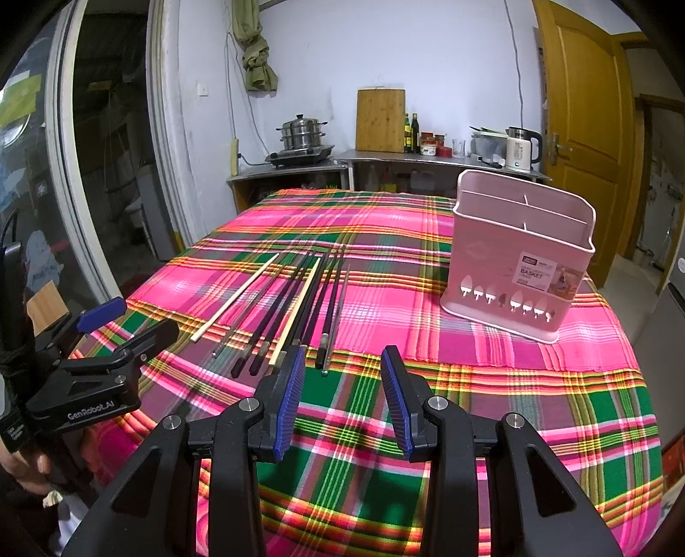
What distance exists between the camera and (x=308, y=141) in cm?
134.8

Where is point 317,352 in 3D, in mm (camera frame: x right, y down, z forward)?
(-21, 59, 237)

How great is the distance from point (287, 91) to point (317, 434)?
1956mm

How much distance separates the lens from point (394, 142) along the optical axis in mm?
1431

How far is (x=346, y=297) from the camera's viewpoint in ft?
1.00

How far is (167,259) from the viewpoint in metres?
1.81

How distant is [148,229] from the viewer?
6.210 ft

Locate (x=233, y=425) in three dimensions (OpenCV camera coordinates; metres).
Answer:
(-0.031, 0.040, 0.066)

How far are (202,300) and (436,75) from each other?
1.77 meters

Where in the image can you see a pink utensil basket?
(520, 256)

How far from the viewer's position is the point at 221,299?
32.2 centimetres

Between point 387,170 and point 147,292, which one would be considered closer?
point 147,292

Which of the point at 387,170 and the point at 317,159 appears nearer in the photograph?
the point at 317,159

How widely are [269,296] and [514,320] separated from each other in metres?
0.28

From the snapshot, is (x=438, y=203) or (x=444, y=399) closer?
(x=444, y=399)

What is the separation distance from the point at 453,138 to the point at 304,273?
62.13 inches

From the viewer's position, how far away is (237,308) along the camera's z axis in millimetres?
303

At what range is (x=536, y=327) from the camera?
213mm
